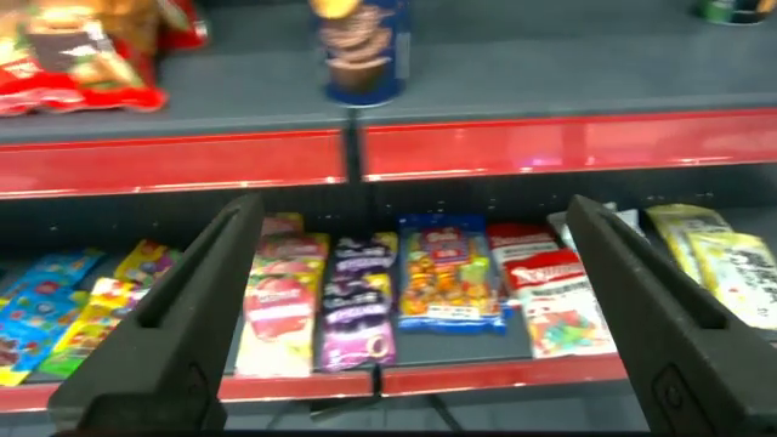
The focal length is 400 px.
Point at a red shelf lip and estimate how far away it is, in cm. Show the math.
Location: (586, 143)
Edges: (569, 117), (571, 172)
Size in the image = sqrt((571 - 569)^2 + (172 - 117)^2) = 55 px
Physical size ≈ 4.1 cm
Depth = focal length * physical size / size in the image = 400 * 4.1 / 55 = 29.8 cm
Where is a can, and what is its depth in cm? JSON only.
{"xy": [362, 26], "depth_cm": 26.7}
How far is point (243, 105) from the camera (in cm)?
31.9
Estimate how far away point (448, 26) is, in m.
0.432
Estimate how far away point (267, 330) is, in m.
0.620
